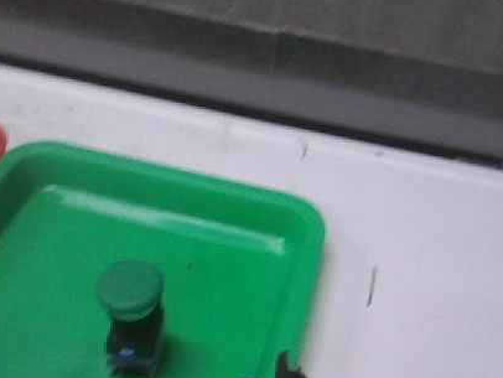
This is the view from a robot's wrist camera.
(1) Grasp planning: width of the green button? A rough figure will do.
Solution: 4 centimeters
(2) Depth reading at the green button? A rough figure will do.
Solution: 34 centimeters
